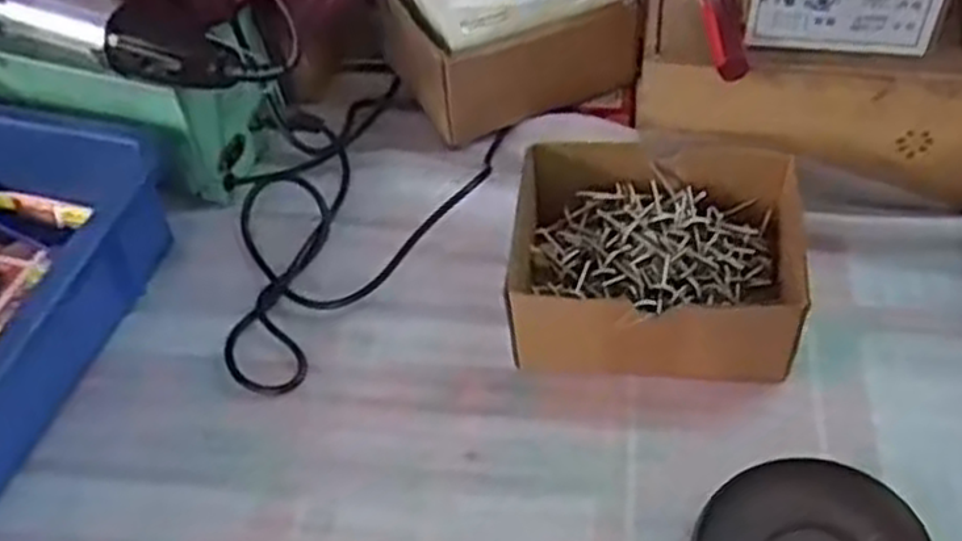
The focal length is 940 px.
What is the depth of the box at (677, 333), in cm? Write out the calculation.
Edge pixels: (505, 275), (808, 273)
Real span ≈ 17.6 cm
Span in pixels = √((808 − 505)² + (275 − 273)²) = 303 px
Depth = focal length × real span / span in pixels = 940 × 17.6 / 303 = 54.6 cm
